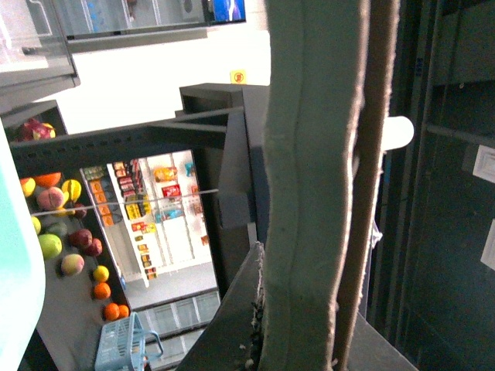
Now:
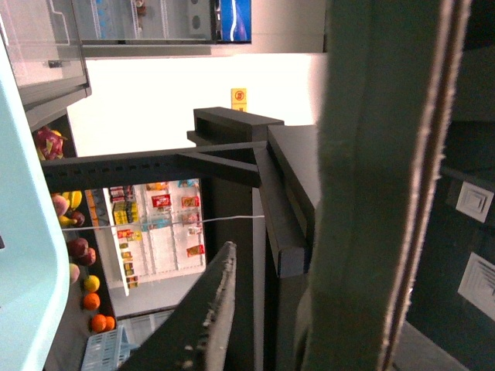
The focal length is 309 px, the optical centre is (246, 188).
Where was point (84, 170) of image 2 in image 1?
[54, 150]
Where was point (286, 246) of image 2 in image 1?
[227, 192]
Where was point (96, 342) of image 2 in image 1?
[110, 329]
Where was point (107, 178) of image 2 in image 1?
[78, 157]
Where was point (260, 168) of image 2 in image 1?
[228, 128]
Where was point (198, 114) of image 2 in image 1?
[184, 91]
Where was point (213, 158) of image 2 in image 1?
[183, 124]
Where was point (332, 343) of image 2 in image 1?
on the gripper
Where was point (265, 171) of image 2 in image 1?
[233, 130]
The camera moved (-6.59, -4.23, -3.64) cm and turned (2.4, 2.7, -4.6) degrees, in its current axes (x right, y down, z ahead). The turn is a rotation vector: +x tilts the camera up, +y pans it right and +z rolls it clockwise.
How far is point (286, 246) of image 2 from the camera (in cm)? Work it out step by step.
Same point in image 1: (227, 192)
Lens distortion: small
Without the rotation = (227, 192) rotated by (-2.4, -2.7, 4.6) degrees = (212, 203)
Disparity in x = 212 - 286 = -74 px
Pixels from centre = 212 - 246 = -34 px
Depth = (focal length · move right - pixels from centre · move ahead) / disparity = (309 · (-6.59) - (-34) · (-3.64)) / (-74) = (-2036.31 - 123.76) / (-74) = -2160.07 / (-74) = 29.2 cm
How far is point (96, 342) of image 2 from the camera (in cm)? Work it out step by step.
Same point in image 1: (110, 329)
Lens distortion: small
Without the rotation = (110, 329) rotated by (-2.4, -2.7, 4.6) degrees = (77, 336)
Disparity in x = 77 - 96 = -19 px
Pixels from centre = 77 - 246 = -169 px
Depth = (focal length · move right - pixels from centre · move ahead) / disparity = (309 · (-6.59) - (-169) · (-3.64)) / (-19) = (-2036.31 - 615.16) / (-19) = -2651.47 / (-19) = 139.6 cm
